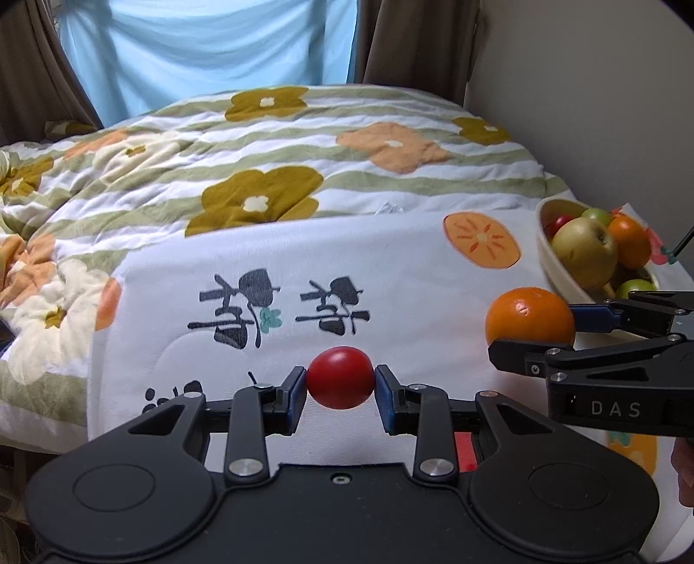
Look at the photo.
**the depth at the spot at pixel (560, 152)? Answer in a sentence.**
The spot at pixel (560, 152) sits about 84.5 cm away.

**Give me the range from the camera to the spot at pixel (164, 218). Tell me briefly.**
Roughly 57.0 cm from the viewpoint.

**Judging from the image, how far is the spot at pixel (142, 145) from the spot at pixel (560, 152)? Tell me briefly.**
roughly 132.6 cm

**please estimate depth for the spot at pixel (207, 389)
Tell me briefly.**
Depth: 18.8 cm.

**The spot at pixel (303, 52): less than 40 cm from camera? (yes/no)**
no

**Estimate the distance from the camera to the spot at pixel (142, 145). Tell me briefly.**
Approximately 70.8 cm.

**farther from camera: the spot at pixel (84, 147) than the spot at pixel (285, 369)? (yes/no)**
yes

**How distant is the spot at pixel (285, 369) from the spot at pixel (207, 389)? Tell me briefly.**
approx 5.3 cm

